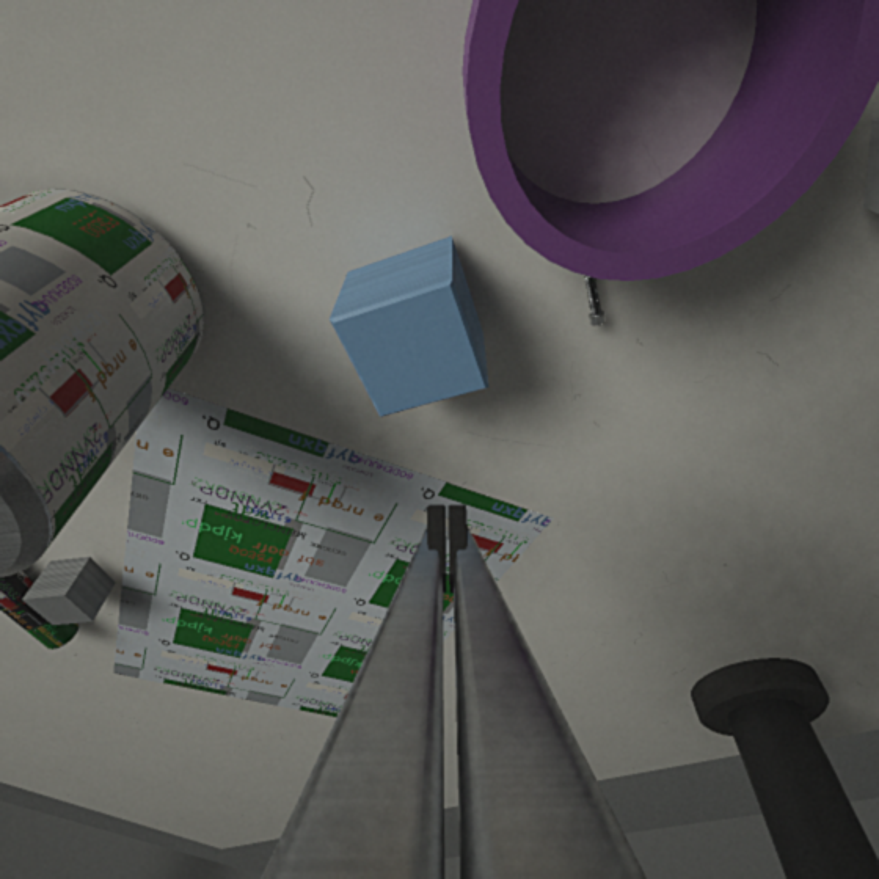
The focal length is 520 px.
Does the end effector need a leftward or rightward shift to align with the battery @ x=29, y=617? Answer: Left for the battery @ x=29, y=617.
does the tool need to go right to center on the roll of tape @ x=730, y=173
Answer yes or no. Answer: Yes
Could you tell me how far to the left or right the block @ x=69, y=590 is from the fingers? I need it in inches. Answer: Just about 8.2 inches left.
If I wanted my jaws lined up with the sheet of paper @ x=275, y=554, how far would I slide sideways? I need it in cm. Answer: Around 9.8 centimetres left.
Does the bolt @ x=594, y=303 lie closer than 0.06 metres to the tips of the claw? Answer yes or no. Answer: No
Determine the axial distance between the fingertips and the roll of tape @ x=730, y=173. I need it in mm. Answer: It's 64 millimetres.
